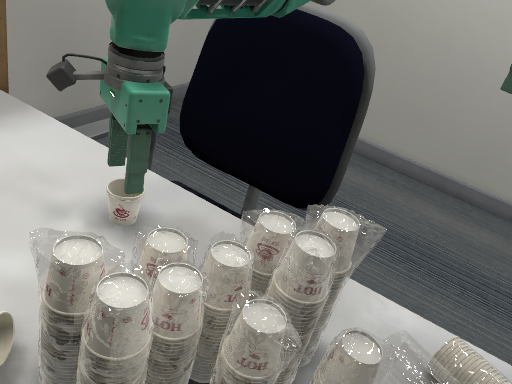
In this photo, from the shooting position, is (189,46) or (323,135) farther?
(189,46)

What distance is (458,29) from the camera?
8.295ft

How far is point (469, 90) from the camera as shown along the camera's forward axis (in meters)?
2.606

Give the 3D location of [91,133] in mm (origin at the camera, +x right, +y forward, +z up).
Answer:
(-353, 1007, 126)

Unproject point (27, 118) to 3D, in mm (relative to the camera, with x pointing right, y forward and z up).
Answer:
(-410, 842, 132)

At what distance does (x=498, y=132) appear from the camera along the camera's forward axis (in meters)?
2.608

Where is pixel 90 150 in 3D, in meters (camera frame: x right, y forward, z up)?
(-0.282, 0.800, 0.071)

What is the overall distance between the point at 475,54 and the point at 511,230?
0.991 metres

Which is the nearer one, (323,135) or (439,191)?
(323,135)

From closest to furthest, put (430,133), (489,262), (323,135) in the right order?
(323,135)
(489,262)
(430,133)

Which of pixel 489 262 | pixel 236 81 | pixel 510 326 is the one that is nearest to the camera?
pixel 236 81

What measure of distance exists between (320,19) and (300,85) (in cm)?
14.6

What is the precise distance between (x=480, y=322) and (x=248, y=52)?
1.461 m

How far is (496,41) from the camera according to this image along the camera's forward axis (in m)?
2.462

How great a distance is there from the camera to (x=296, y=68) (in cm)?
105.7

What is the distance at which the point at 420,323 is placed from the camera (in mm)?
625

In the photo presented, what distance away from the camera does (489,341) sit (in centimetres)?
178.1

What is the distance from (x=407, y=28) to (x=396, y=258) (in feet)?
4.444

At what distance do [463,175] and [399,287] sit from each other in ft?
3.832

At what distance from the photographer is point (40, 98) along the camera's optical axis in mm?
2137

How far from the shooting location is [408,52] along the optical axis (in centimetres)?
269.1

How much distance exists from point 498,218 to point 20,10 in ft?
8.642

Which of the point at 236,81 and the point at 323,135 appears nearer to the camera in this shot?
the point at 323,135
